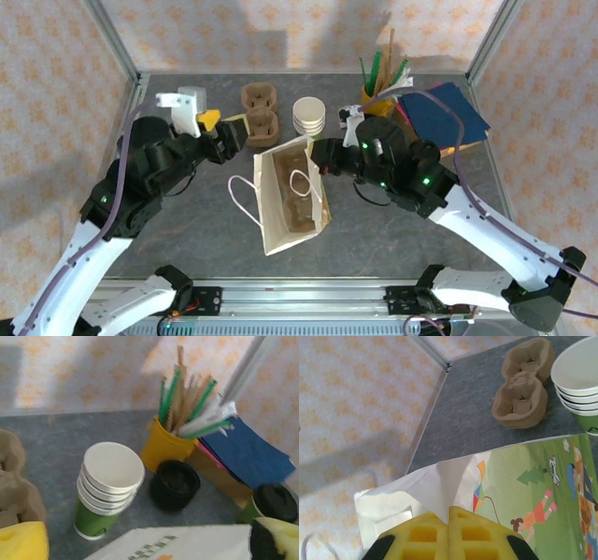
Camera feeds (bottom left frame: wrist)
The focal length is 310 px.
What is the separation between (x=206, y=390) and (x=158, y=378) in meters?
0.218

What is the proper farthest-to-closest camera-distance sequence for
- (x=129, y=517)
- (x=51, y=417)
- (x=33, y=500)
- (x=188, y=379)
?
(x=188, y=379) > (x=51, y=417) > (x=129, y=517) > (x=33, y=500)

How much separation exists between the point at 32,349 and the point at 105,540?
0.396 m

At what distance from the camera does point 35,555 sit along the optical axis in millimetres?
88

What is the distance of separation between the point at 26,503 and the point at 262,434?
726mm

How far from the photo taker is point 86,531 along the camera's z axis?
508mm

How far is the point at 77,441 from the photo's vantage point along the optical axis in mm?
672

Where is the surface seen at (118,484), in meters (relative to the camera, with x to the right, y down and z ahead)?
(-0.042, 0.049, 0.420)

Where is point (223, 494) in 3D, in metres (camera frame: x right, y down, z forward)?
(0.169, 0.106, 0.713)

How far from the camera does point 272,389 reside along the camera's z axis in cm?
89.0

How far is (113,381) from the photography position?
0.758 metres

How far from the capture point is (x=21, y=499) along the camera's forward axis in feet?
1.526

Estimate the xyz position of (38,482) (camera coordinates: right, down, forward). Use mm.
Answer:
(-206, 63, 567)

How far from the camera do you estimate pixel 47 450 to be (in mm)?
626

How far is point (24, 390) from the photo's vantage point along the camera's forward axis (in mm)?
660

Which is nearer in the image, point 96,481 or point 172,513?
point 96,481

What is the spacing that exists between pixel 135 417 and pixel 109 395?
0.297ft

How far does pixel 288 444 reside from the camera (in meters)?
0.872

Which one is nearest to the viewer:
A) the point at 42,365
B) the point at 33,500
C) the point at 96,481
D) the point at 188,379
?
the point at 96,481

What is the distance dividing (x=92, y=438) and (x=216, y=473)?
29.1 centimetres

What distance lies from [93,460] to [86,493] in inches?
1.86

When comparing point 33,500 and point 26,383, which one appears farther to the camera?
point 26,383

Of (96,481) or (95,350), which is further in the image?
(95,350)
